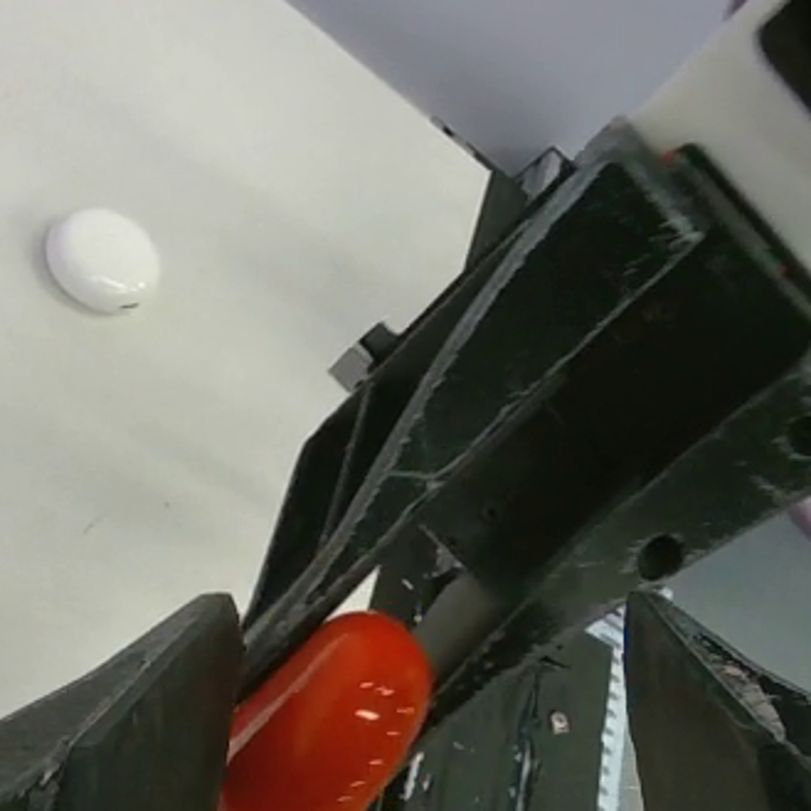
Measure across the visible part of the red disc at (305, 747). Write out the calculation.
Actual span ≈ 2.5 cm
Edge pixels: (253, 695), (364, 807)
Span in the image = √((364 - 253)² + (807 - 695)²) = 158 px
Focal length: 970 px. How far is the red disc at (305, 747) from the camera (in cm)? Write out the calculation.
Distance from the camera = focal length · actual span / span in the image = 970 · 2.5 / 158 = 15.3 cm
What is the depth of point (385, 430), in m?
0.20
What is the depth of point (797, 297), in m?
0.16
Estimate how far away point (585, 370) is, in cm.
18.2
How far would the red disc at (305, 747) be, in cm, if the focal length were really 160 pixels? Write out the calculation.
Distance from the camera = focal length · actual span / span in the image = 160 · 2.5 / 158 = 2.5 cm
